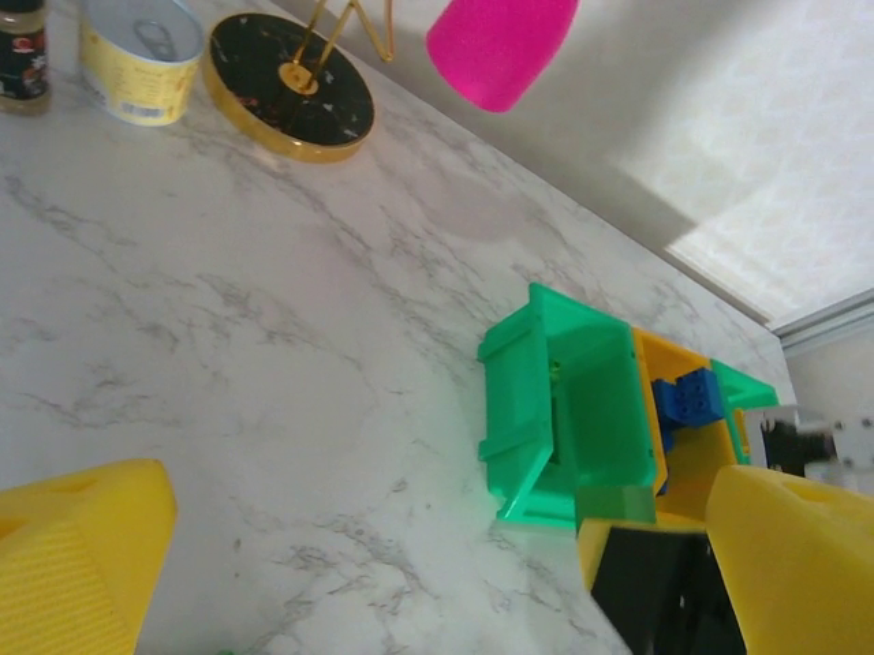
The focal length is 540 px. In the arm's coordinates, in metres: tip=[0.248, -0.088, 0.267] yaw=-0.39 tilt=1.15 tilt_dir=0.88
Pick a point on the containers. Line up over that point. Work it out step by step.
Containers: at (574, 408)
Going straight down, the gripper lands at: (168, 585)
Gap right in the image ≈ 0.312 m
Gap up in the image ≈ 0.170 m
Image right, in the arm's axes = (cos(yaw), sin(yaw)) = (cos(-0.39), sin(-0.39)) = (0.925, -0.380)
Image up, in the arm's axes = (-sin(yaw), cos(yaw)) = (0.380, 0.925)
Move = gap right × image right + gap up × image up = 0.312 × (0.925, -0.380) + 0.170 × (0.380, 0.925) = (0.353, 0.039) m
Goal = tip + move = (0.248, -0.088) + (0.353, 0.039) = (0.601, -0.049) m
Distance to move = √(0.353² + 0.039²) = 0.355 m
Lined up before moving (within 0.02 m)? 0.355 ≥ 0.02, so no
